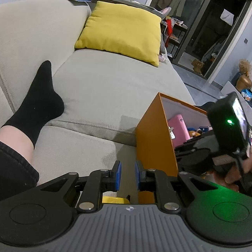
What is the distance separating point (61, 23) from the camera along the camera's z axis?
1.396 feet

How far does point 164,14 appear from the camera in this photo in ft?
3.733

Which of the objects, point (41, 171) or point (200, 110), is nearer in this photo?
point (41, 171)

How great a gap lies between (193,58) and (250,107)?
1.980 meters

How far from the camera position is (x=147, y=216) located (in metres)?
0.052

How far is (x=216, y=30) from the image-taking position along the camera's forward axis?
238.1 cm

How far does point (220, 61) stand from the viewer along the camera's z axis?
6.854ft

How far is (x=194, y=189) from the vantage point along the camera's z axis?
0.228ft

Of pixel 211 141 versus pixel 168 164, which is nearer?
pixel 211 141

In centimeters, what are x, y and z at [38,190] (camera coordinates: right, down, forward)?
(-4.9, 3.6, 6.4)

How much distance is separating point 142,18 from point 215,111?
0.806 meters

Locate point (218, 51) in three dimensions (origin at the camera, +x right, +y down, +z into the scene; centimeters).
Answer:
(194.1, -160.6, 229.3)

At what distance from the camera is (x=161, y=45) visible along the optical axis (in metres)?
0.791

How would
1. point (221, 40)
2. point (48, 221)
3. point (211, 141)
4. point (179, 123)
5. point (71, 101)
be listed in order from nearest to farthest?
point (48, 221) < point (211, 141) < point (179, 123) < point (71, 101) < point (221, 40)

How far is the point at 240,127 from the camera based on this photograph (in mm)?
111

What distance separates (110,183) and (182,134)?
23.8 cm

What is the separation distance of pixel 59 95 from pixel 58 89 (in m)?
0.031
